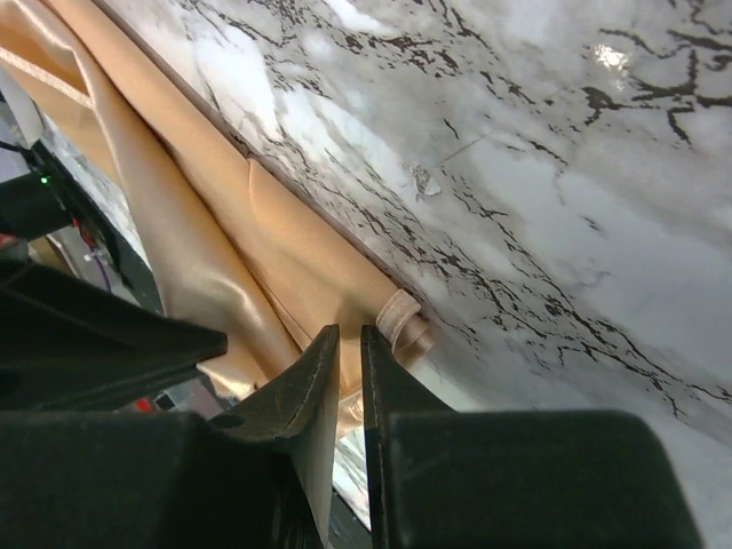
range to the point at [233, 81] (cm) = 14.1
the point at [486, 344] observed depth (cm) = 11.9
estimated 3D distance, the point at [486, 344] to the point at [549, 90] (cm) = 6.7
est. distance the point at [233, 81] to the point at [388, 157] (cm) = 6.6
